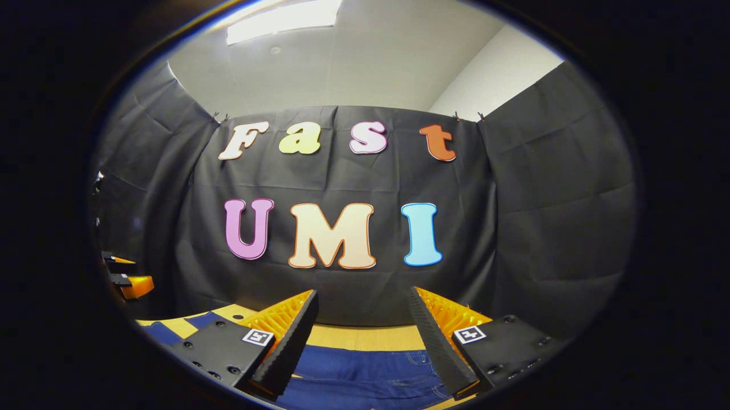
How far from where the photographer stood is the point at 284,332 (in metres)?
0.075
